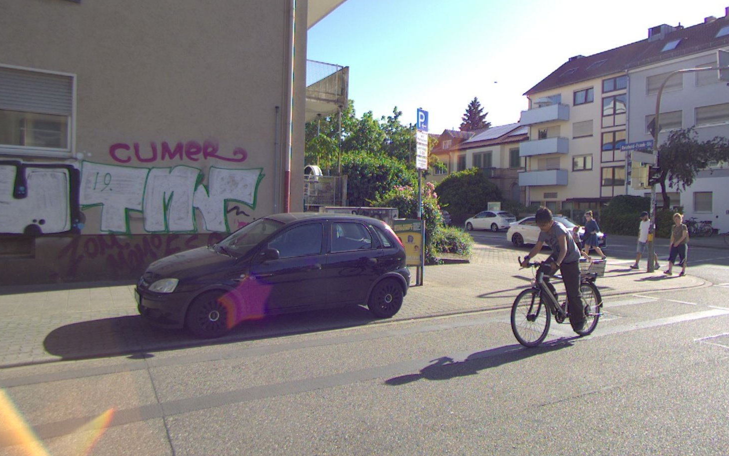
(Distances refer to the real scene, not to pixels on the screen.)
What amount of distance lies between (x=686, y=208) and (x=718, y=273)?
25.7 meters

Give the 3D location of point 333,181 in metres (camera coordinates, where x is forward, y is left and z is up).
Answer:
(12.69, 0.80, 1.17)

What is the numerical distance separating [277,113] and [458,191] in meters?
34.8

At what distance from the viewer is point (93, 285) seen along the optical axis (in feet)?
28.0

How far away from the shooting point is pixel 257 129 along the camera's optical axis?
10538mm

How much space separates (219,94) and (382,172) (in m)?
5.10

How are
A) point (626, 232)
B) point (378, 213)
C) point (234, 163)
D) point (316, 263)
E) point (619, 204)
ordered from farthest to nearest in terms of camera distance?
point (619, 204) → point (626, 232) → point (378, 213) → point (234, 163) → point (316, 263)

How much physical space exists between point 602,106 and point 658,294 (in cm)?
3622

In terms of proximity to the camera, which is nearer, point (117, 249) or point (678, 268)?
point (117, 249)

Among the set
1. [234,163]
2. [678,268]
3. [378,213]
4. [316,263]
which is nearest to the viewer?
[316,263]

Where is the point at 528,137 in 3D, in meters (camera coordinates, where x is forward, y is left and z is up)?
(44.65, -14.96, 7.98)

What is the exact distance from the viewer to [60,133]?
30.0ft

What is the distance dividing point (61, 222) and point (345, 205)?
5600 millimetres

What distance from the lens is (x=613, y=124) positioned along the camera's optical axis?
1538 inches

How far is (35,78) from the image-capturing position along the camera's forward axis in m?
8.59

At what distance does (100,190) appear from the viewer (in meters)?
9.09

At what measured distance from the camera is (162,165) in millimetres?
9614

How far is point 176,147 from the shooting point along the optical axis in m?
9.73

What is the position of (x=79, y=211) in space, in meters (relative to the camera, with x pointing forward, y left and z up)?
(8.93, 5.15, 0.29)

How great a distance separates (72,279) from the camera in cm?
897

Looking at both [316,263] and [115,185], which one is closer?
[316,263]

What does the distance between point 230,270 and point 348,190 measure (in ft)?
26.1

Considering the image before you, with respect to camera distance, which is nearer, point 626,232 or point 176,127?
point 176,127
